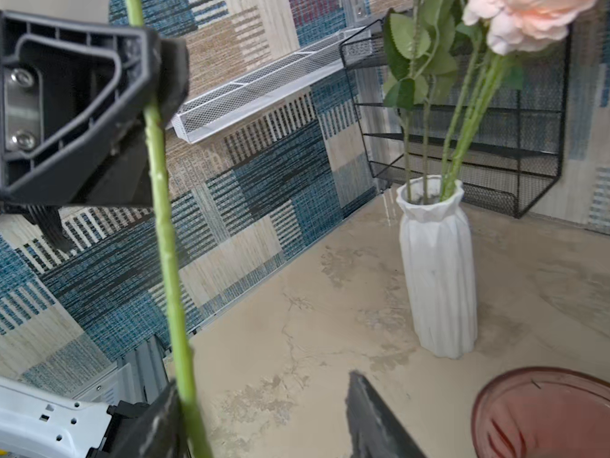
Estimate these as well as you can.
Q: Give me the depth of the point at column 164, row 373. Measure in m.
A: It's roughly 0.589 m from the lens.
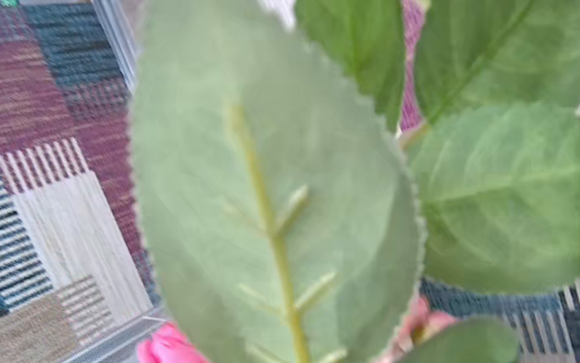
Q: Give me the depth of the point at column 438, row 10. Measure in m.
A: It's roughly 0.088 m from the lens.
